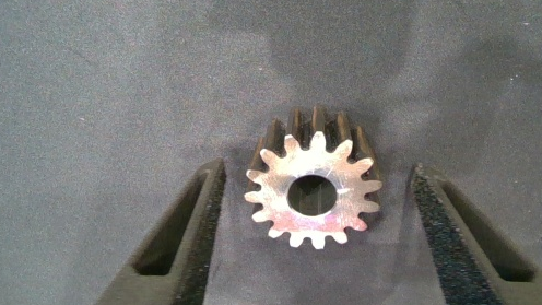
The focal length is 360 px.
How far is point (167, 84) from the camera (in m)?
0.12
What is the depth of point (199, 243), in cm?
9.0
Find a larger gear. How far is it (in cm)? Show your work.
Location: (305, 206)
Edges: (247, 171), (382, 183)
Size in the image = √((382 - 247)² + (183 - 171)²) = 136 px
True size ≈ 3.9 cm
Distance = focal length · true size / size in the image = 360 · 3.9 / 136 = 10.3 cm
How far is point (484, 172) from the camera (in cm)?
12.9
